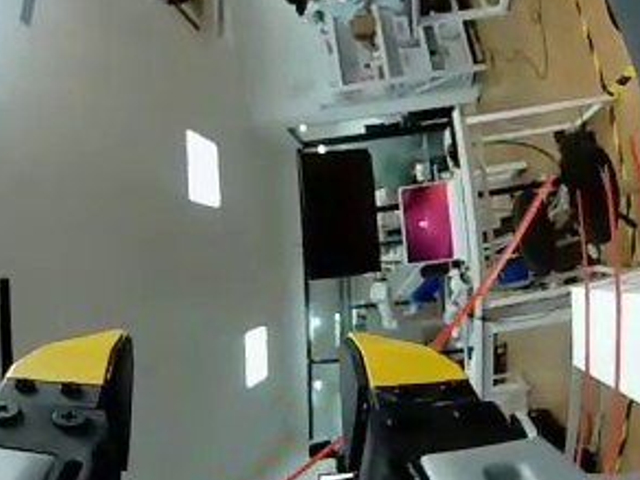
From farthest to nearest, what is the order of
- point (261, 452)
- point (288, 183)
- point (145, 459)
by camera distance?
point (288, 183), point (261, 452), point (145, 459)

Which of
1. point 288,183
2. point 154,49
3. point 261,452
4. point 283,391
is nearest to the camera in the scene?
point 154,49

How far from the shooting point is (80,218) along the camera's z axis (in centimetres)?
225.0

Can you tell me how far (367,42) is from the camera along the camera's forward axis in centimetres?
451.9

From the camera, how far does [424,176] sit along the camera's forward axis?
217.8cm

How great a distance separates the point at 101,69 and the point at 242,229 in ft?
8.197

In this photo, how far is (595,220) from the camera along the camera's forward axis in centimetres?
134.6

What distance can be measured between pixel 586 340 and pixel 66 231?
93.57 inches

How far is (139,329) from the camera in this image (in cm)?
278.2

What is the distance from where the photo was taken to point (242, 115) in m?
4.881

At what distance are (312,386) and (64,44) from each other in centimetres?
535.5

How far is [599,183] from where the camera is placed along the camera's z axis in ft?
4.178

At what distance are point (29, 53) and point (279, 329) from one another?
4545mm

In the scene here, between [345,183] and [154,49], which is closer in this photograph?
[345,183]

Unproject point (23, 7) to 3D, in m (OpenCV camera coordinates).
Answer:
(-1.466, -1.111, 1.732)

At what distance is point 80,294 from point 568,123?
2671 mm

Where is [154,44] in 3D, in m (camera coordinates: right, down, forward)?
(-1.222, -1.439, 3.064)

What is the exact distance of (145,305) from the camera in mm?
2885

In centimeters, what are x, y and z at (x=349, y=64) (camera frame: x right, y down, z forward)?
(34.3, -179.9, 457.1)

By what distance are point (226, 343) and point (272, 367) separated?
57.35 inches

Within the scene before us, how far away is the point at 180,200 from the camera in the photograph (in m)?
3.421

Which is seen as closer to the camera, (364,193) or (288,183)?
(364,193)

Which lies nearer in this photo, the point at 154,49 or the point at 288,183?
the point at 154,49
